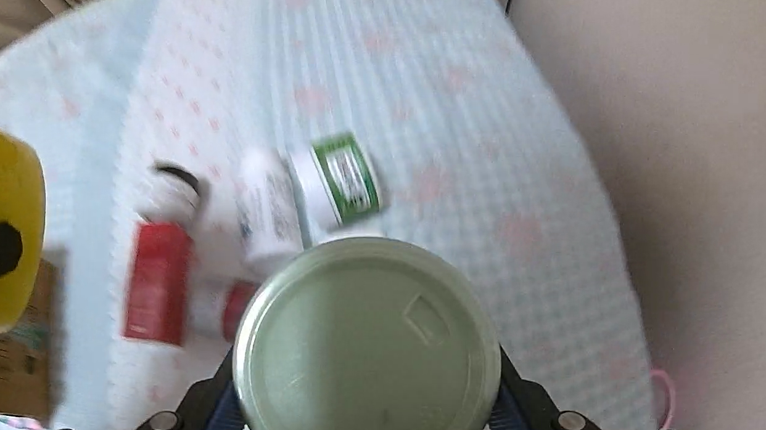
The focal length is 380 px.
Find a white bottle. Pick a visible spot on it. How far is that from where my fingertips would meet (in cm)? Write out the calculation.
Where the fingertips would meet: at (367, 349), depth ~ 12.9 cm
White bottle: at (269, 215), depth ~ 27.1 cm
Forward = object depth - fingertip depth = 27.1 - 12.9 = 14.2 cm
Right of the fingertips ~ -7.1 cm
Down from the fingertips ~ -5.9 cm
Distance = sqrt(forward**2 + right**2 + down**2) = sqrt(14.2**2 + (-7.1)**2 + (-5.9)**2) = 16.9 cm
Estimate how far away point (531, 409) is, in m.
0.081
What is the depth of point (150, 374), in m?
0.265
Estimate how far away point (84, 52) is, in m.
0.395
